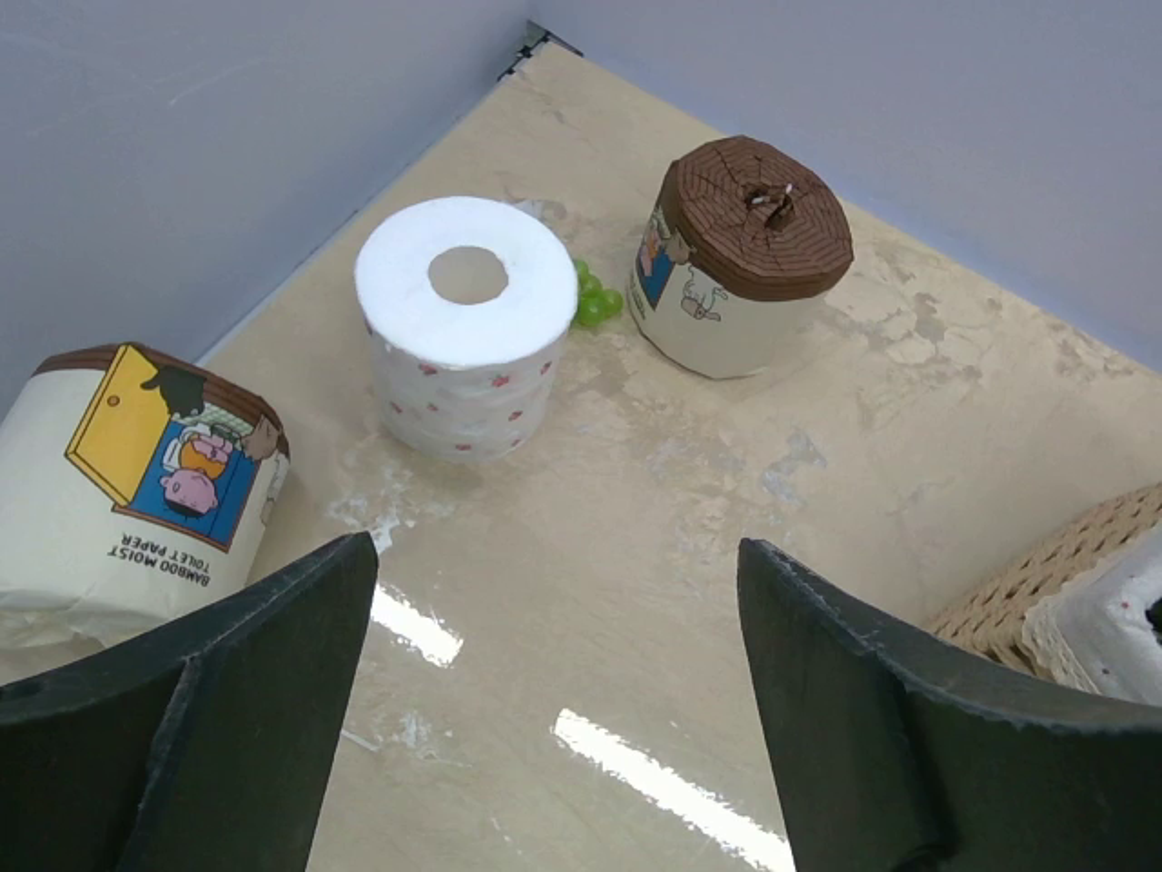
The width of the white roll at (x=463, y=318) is 0.101 meters.
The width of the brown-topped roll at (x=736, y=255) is 0.117 meters.
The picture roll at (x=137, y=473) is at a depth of 0.290 meters.
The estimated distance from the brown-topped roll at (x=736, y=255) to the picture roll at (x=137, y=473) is 0.313 meters.
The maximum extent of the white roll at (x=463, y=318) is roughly 0.146 meters.
